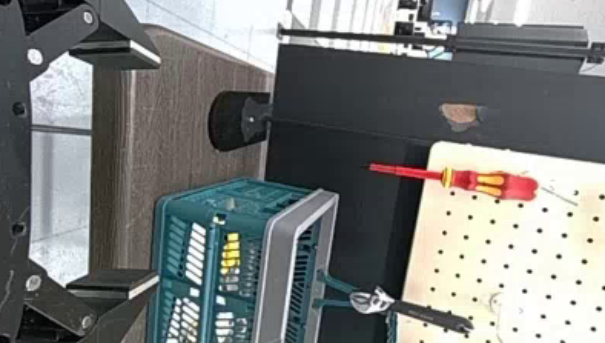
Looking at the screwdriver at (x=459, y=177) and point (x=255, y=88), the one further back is point (x=255, y=88).
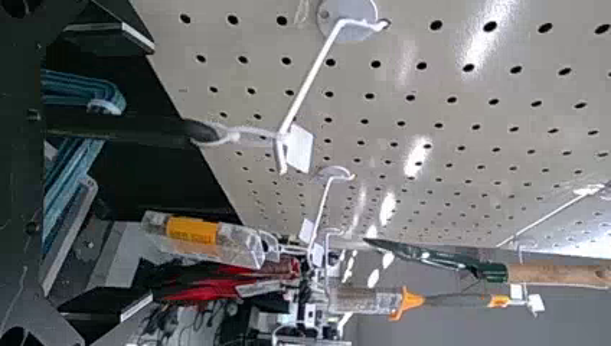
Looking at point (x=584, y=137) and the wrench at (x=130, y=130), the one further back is point (x=584, y=137).
